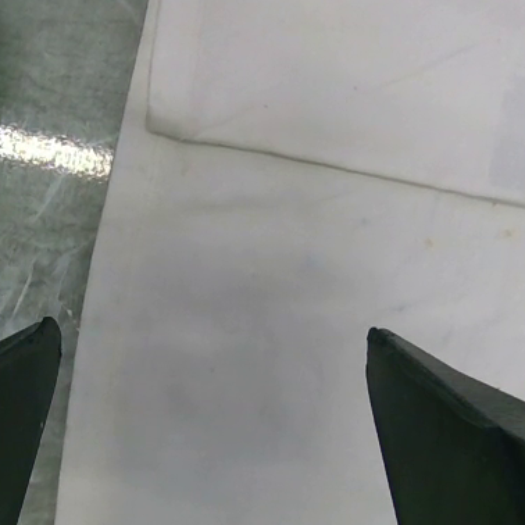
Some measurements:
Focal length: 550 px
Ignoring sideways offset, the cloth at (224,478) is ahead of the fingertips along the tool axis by 1.3 centimetres.
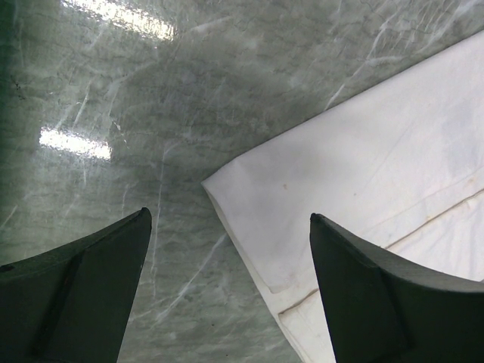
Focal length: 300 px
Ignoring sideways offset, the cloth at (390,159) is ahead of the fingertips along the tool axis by 8.4 centimetres.
